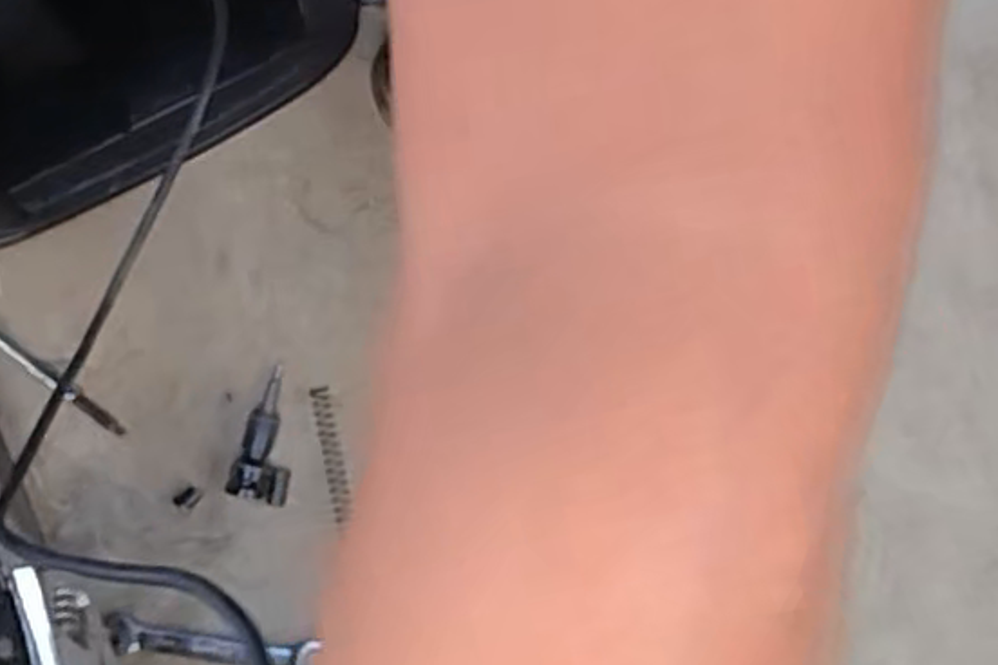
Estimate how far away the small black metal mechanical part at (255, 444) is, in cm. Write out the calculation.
Endpoints: (280, 365), (244, 498)
Physical size ≈ 8.0 cm
Size in the image = √((280 - 244)² + (498 - 365)²) = 138 px
Focal length ≈ 1040 px
Depth = focal length · physical size / size in the image = 1040 · 8.0 / 138 = 60.3 cm
